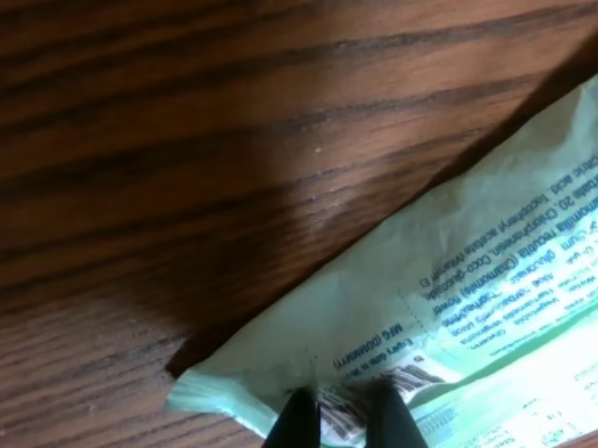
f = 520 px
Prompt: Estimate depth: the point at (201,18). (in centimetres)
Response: About 7.0 cm.

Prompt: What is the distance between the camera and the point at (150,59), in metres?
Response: I'd estimate 0.071 m.

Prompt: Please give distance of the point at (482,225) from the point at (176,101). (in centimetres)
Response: Best guess: 5.0 cm.

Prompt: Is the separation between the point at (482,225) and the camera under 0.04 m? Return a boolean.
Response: false

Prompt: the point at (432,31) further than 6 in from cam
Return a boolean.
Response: false

